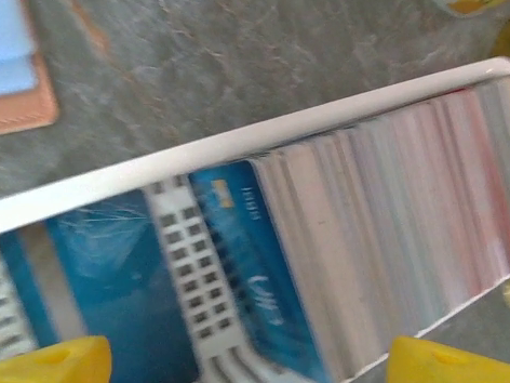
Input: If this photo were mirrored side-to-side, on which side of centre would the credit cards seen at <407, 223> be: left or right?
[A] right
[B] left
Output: B
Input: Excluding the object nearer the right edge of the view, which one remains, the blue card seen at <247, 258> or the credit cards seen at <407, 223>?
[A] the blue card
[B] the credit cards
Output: A
